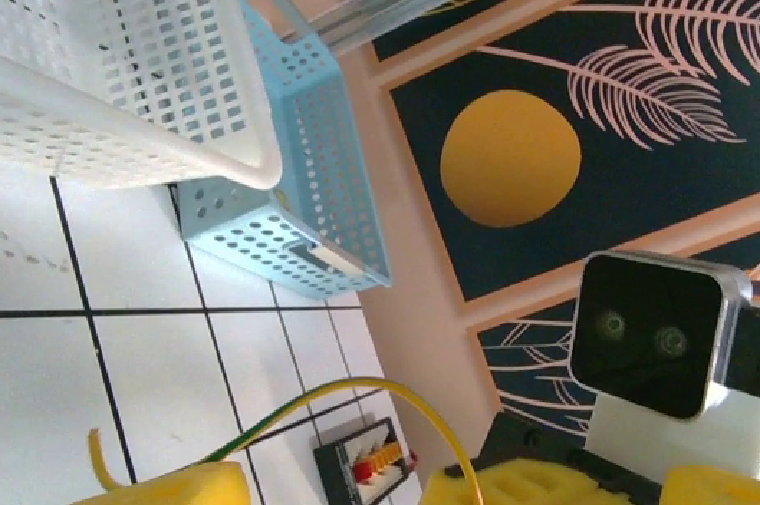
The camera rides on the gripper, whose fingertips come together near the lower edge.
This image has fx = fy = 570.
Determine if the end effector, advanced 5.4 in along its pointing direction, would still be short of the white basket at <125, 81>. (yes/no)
yes
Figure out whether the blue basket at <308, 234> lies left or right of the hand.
left
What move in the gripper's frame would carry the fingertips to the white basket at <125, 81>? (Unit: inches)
left 8 in / up 1 in / forward 12 in
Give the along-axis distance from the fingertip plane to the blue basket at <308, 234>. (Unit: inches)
approx. 13 in
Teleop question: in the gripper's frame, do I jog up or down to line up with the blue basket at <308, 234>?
down
